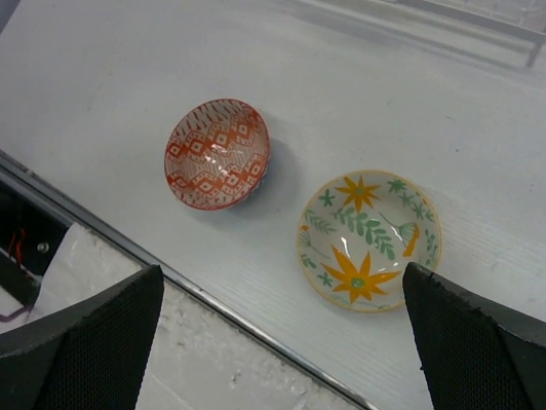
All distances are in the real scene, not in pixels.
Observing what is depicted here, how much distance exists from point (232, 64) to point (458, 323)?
45.3 centimetres

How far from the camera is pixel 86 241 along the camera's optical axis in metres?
0.499

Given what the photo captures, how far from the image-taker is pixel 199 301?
43.3cm

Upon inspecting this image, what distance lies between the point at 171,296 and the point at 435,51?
377 millimetres

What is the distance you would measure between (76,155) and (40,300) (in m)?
0.192

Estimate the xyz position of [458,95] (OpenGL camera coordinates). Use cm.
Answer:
(18.1, 10.7, -39.0)

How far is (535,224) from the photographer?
0.338 m

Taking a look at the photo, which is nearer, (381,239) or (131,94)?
(381,239)

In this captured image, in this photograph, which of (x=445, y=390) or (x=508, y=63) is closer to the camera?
(x=445, y=390)

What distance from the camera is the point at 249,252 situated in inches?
16.81

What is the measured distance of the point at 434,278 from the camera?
4.80 inches

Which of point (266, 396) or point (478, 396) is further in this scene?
point (266, 396)

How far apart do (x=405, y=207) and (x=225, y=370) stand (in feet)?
0.773

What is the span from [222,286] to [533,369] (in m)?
0.377

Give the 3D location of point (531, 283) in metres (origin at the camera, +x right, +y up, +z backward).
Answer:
(0.218, -0.066, -0.328)

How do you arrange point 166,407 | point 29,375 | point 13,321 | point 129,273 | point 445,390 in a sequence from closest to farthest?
1. point 29,375
2. point 445,390
3. point 166,407
4. point 129,273
5. point 13,321

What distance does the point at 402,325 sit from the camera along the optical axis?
1.169 ft

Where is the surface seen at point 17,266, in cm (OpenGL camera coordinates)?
(-33.0, -8.0, -52.8)

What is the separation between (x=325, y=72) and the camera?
0.447 meters

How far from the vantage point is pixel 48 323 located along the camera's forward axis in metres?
0.093

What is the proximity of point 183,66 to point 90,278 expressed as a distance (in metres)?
0.286

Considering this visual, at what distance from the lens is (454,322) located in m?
0.103

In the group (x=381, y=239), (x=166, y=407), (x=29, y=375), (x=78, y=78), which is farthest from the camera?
(x=78, y=78)
